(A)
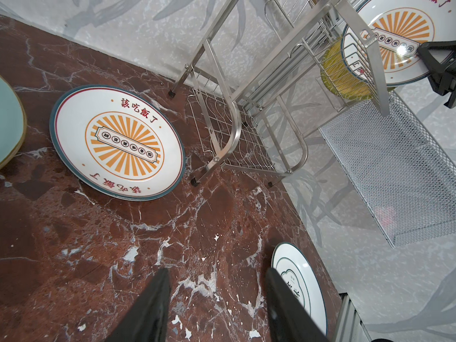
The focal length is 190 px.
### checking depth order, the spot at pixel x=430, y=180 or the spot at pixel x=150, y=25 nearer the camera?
The spot at pixel x=150, y=25.

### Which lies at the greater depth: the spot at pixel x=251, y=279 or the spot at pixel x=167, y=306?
The spot at pixel x=251, y=279.

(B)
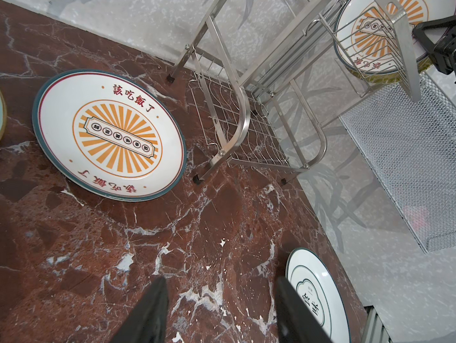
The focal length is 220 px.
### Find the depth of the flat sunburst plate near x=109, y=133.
31.0 cm.

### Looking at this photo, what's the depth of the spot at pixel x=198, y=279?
30.8 cm.

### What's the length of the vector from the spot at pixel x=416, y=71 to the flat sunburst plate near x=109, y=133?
44.6 cm.

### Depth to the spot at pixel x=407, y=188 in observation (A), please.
53.6 cm.

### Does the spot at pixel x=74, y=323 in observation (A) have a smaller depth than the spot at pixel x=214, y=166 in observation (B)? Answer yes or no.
Yes.

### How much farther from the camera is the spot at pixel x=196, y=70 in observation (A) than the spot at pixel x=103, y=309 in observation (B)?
22.4 cm.

